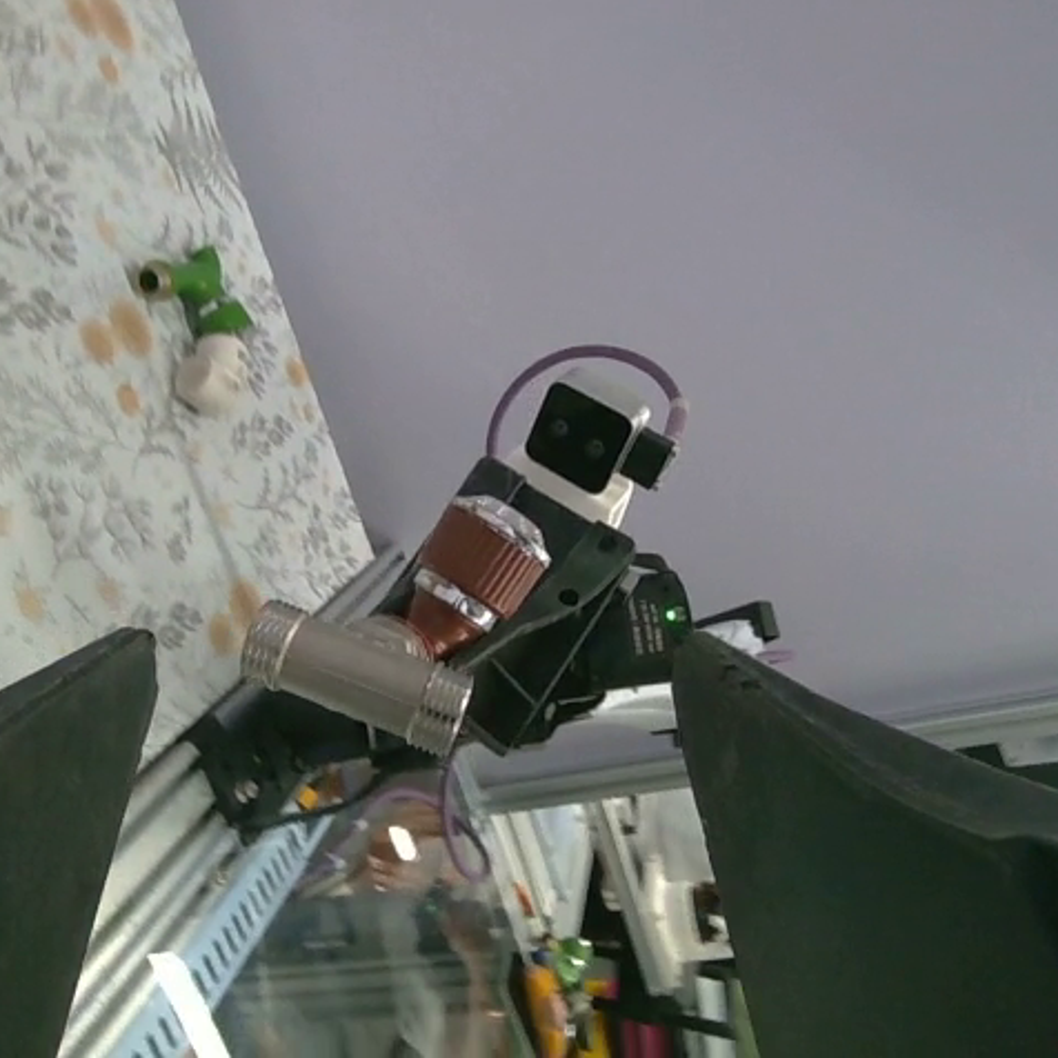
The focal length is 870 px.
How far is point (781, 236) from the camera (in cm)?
72.2
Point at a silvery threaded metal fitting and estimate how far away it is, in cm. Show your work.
Position in the image: (412, 696)
Edge pixels: (248, 633), (460, 718)
Size in the image = √((460 − 248)² + (718 − 633)²) = 228 px
Actual size ≈ 5.1 cm
Distance from the camera = focal length × actual size / size in the image = 870 × 5.1 / 228 = 19.5 cm
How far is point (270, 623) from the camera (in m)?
0.19
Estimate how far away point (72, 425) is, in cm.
49.6
